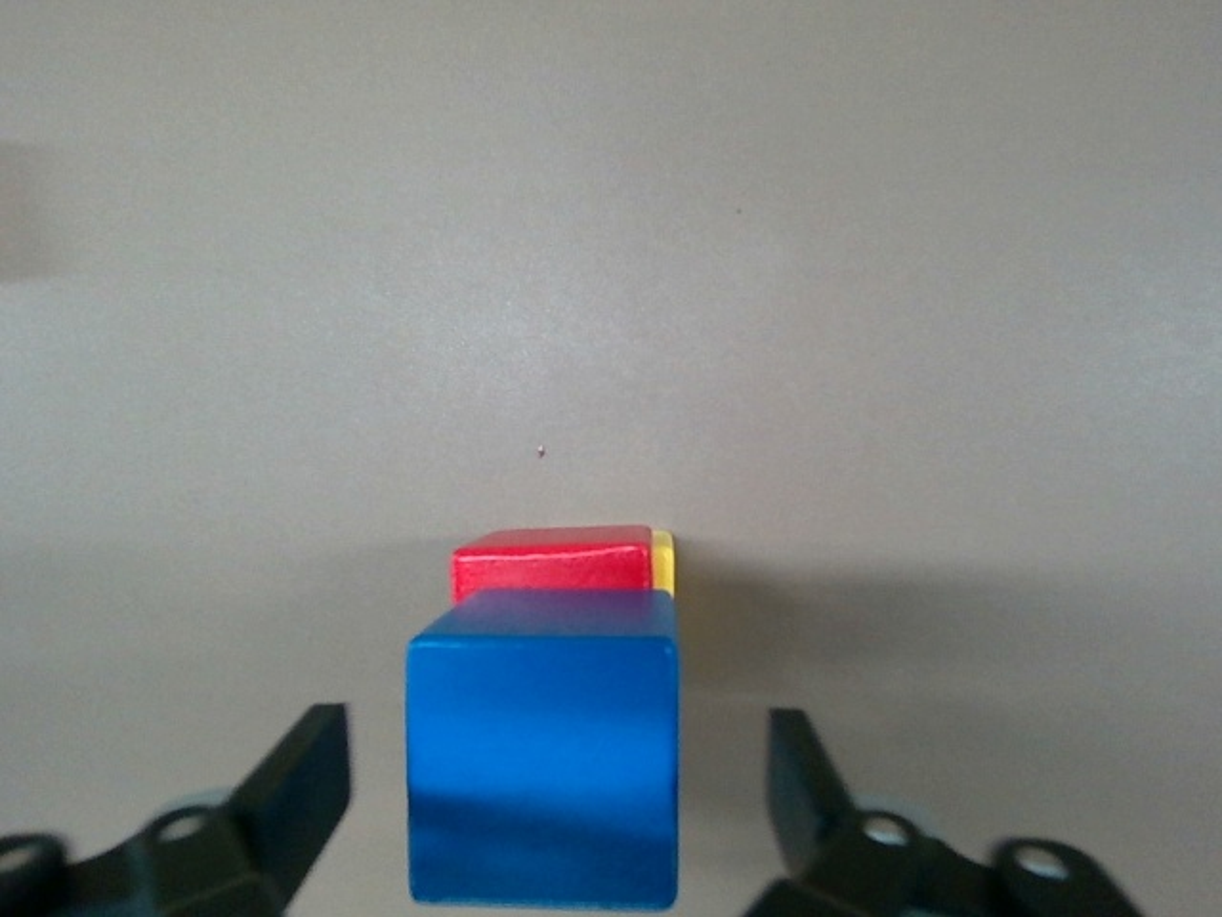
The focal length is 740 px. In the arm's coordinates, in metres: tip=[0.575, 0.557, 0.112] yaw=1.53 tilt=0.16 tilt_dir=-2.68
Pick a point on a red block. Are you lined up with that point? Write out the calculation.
Red block: at (548, 566)
Spot straight below the gripper: (567, 730)
Error right in the image ≈ -0.007 m
Error up in the image ≈ 0.034 m
Image right, in the arm's axes = (cos(yaw), sin(yaw)) = (cos(1.53), sin(1.53)) = (0.041, 0.999)
Image up, in the arm's axes = (-sin(yaw), cos(yaw)) = (-0.999, 0.041)
Move = error right * image right + error up * image up = -0.007 * (0.041, 0.999) + 0.034 * (-0.999, 0.041) = (-0.034, -0.006) m
Target = tip + move = (0.575, 0.557) + (-0.034, -0.006) = (0.541, 0.551) m
Distance to move = sqrt((-0.034)^2 + (-0.006)^2) = 0.035 m
Lined up (within 0.02 m)? 0.035 >= 0.02, so no
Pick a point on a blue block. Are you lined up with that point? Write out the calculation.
Blue block: at (545, 746)
Spot straight below the gripper: (567, 730)
Error right in the image ≈ 0.000 m
Error up in the image ≈ 0.006 m (as if seen from straight overhead; perspective puts the point's pixel below the landing spot)
Image right, in the arm's axes = (cos(yaw), sin(yaw)) = (cos(1.53), sin(1.53)) = (0.041, 0.999)
Image up, in the arm's axes = (-sin(yaw), cos(yaw)) = (-0.999, 0.041)
Move = error right * image right + error up * image up = 0.000 * (0.041, 0.999) + 0.006 * (-0.999, 0.041) = (-0.006, 0.000) m
Target = tip + move = (0.575, 0.557) + (-0.006, 0.000) = (0.569, 0.557) m
Distance to move = sqrt((-0.006)^2 + 0.000^2) = 0.006 m
Lined up (within 0.02 m)? 0.006 < 0.02, so yes
